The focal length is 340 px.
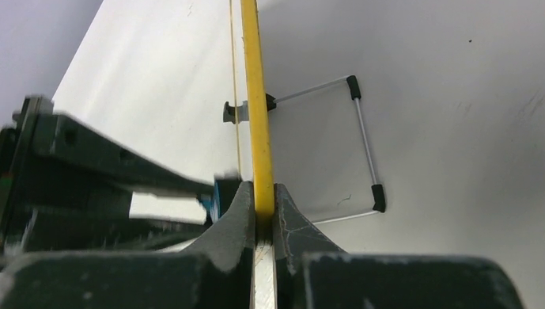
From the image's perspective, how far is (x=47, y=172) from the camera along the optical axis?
0.521ft

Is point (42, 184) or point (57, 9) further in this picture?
point (57, 9)

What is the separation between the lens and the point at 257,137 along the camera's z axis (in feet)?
0.37

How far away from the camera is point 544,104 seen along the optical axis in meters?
0.28

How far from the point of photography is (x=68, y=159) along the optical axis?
0.16m

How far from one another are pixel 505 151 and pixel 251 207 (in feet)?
0.89

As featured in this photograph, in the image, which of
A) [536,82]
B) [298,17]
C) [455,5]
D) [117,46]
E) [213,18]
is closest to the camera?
[536,82]

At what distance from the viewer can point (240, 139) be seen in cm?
44.4

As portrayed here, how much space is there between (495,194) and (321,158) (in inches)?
6.41

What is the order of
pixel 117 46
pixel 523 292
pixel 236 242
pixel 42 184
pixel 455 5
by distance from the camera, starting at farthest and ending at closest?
pixel 117 46 > pixel 455 5 > pixel 523 292 > pixel 42 184 > pixel 236 242

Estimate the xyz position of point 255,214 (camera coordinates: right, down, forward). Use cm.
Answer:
(-0.5, 1.8, 10.6)

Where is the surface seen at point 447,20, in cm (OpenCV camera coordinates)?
(17.6, -13.5, 34.2)

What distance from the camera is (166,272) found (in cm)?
3.4

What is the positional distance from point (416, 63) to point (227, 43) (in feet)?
0.90

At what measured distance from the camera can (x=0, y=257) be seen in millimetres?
146

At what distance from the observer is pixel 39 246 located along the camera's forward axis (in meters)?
0.15

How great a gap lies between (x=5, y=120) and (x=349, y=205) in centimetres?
86.1

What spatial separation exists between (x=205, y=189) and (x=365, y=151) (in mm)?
195

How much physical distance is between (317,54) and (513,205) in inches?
10.04

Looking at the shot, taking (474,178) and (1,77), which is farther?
(1,77)

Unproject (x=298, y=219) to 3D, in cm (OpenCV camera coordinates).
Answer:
(0.8, 1.9, 10.1)

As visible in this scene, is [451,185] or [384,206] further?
[384,206]

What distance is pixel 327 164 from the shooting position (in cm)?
37.0
